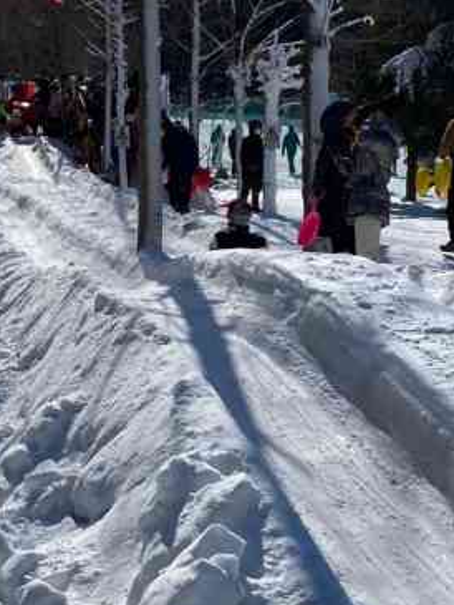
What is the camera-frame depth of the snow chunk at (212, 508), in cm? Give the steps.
Edges: (180, 513), (261, 512)
Actual size across the line of sight ≈ 28.5 cm
Apparent size = sqrt((261 - 180)^2 + (513 - 512)^2) = 81 px
Focal length ≈ 1180 px
Distance = focal length * actual size / apparent size = 1180 * 28.5 / 81 = 415.2 cm
